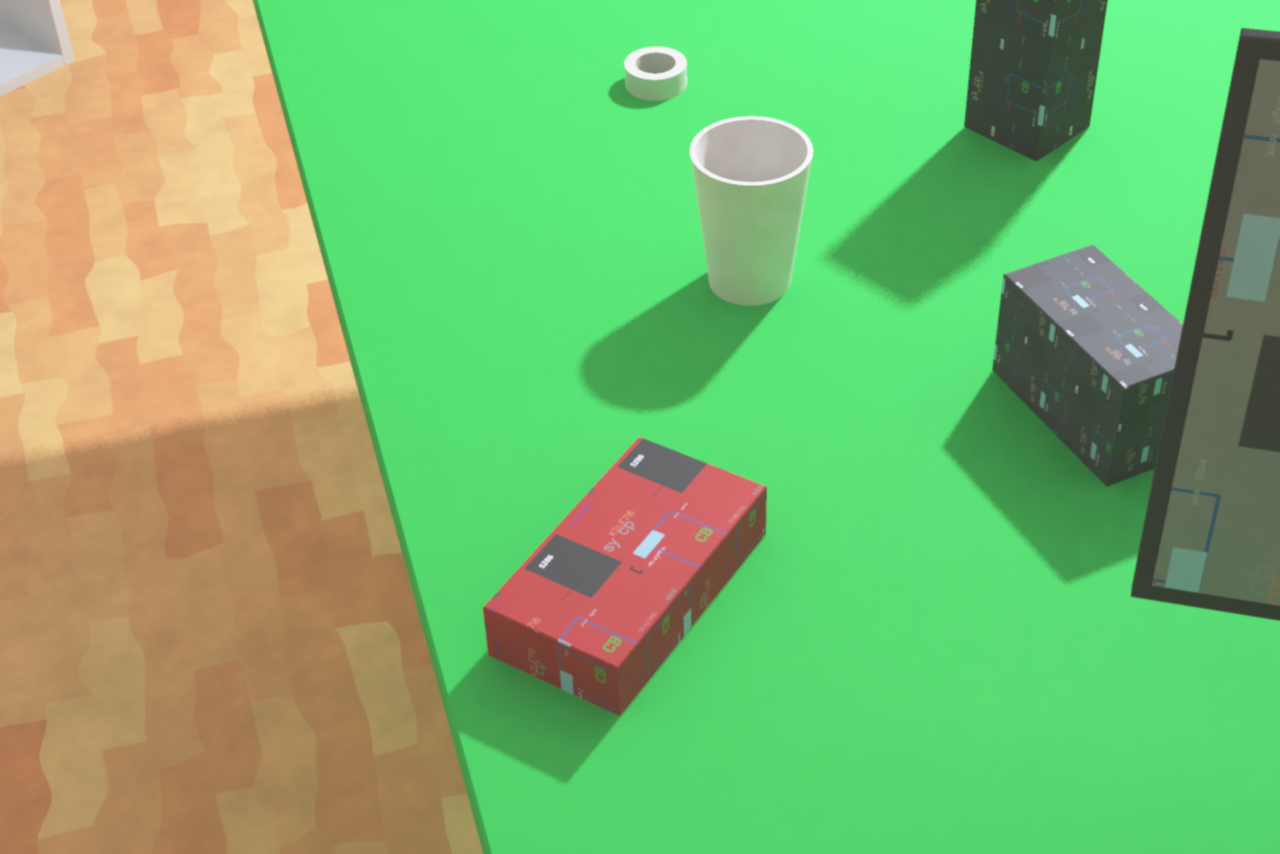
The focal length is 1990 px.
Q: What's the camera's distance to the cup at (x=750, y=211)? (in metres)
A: 1.28 m
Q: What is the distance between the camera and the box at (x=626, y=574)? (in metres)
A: 1.10 m
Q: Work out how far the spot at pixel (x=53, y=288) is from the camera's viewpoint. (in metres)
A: 2.45 m
